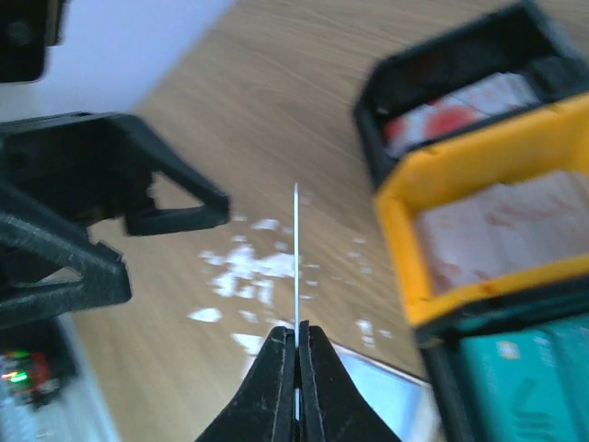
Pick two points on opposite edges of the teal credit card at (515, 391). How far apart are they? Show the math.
Real span: about 5.5 cm
Endpoints: (476, 402), (559, 379)
Apparent span = sqrt((559 - 476)^2 + (402 - 379)^2) = 86 px
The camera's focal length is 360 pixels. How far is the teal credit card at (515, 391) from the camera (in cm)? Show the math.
Depth = focal length * real span / apparent span = 360 * 5.5 / 86 = 23.0 cm
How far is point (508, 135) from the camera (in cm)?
27.0
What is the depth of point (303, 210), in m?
0.404
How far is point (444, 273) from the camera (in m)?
0.303
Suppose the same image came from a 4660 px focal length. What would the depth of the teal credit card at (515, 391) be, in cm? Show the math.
Depth = focal length * real span / apparent span = 4660 * 5.5 / 86 = 298.0 cm
